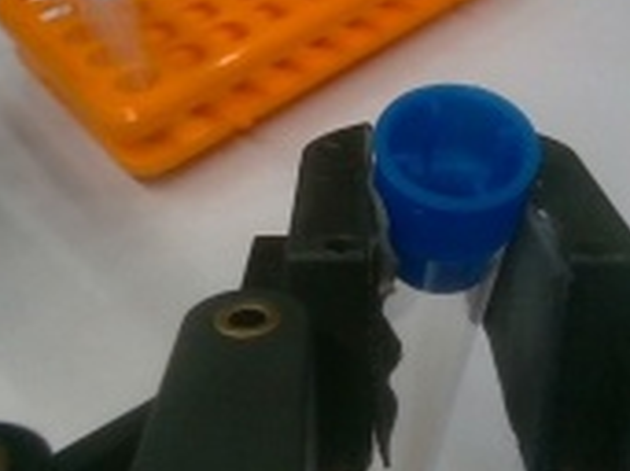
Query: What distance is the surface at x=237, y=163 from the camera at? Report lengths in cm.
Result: About 34.7cm
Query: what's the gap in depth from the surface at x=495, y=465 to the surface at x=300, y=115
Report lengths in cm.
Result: About 11.0cm
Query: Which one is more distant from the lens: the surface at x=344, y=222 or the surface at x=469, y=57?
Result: The surface at x=469, y=57
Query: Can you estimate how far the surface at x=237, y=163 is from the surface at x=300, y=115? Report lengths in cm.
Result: About 3.9cm
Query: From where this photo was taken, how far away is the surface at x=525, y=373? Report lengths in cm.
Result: About 8.5cm
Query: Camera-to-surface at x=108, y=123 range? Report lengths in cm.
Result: About 30.6cm
